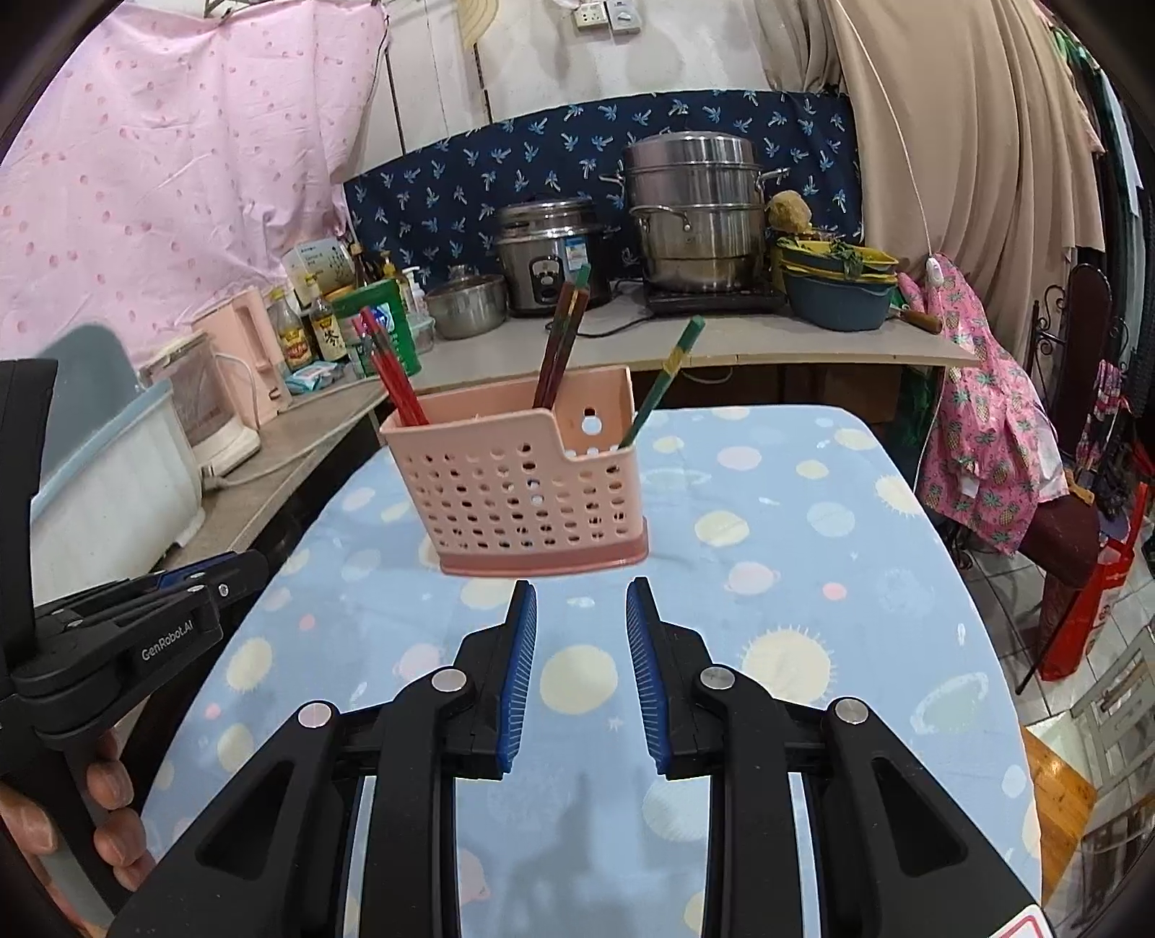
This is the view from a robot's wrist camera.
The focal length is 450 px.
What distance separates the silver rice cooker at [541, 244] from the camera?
Approximately 83.0 cm

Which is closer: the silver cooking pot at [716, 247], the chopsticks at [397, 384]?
The chopsticks

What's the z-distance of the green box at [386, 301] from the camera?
Approximately 66.7 cm

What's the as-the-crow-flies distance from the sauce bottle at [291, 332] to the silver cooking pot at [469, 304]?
Approximately 47.0 cm

